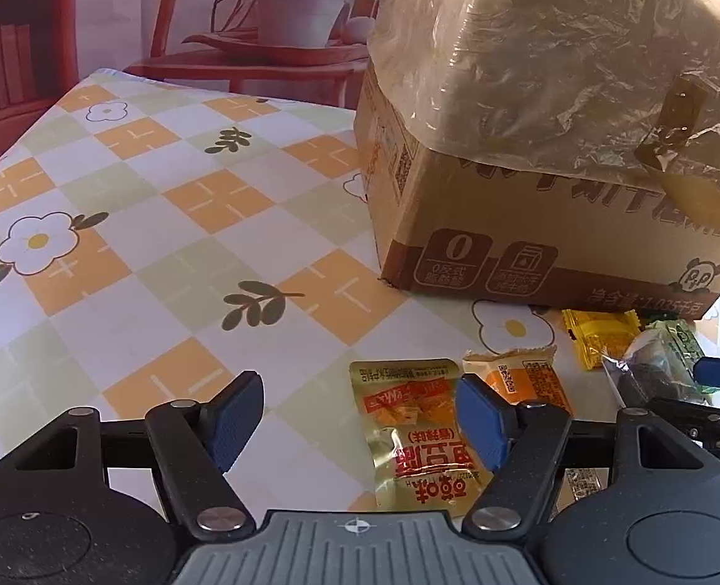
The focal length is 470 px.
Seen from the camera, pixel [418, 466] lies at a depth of 19.0 centimeters.
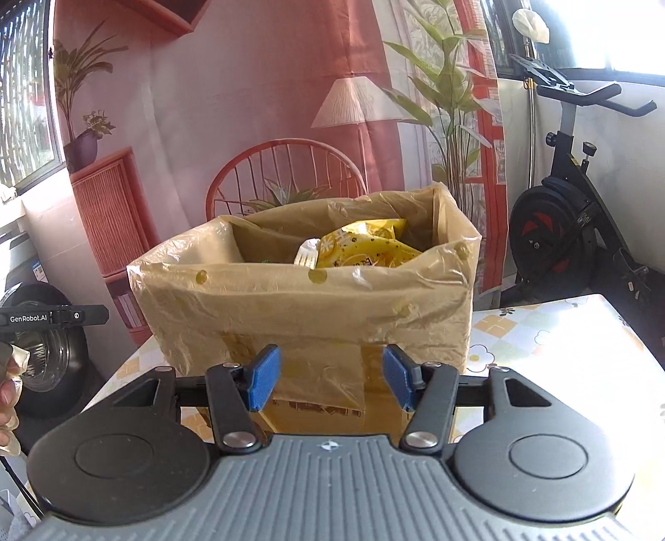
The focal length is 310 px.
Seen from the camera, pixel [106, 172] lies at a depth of 56.0 centimeters.
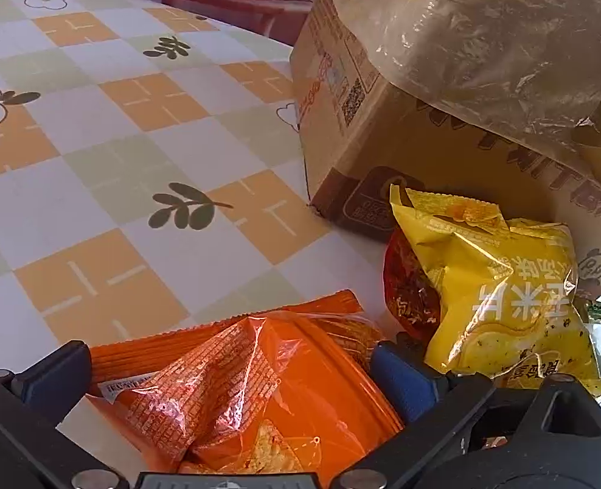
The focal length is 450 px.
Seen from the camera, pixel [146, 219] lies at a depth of 20.9 centimeters.
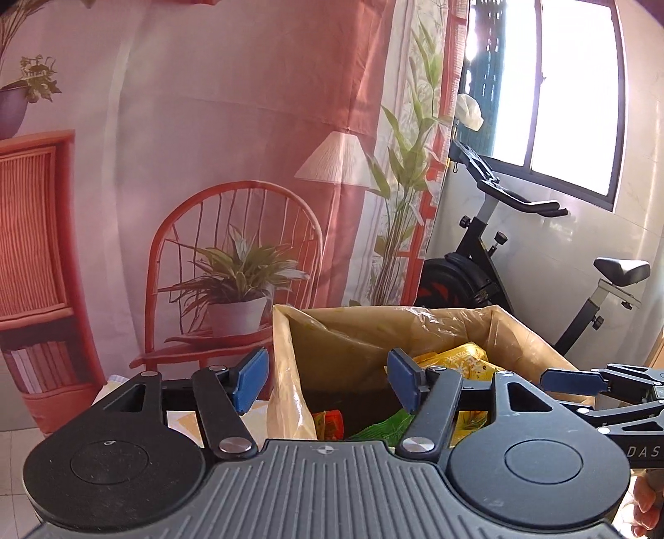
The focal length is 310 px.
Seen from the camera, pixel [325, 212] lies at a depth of 69.6 centimeters.
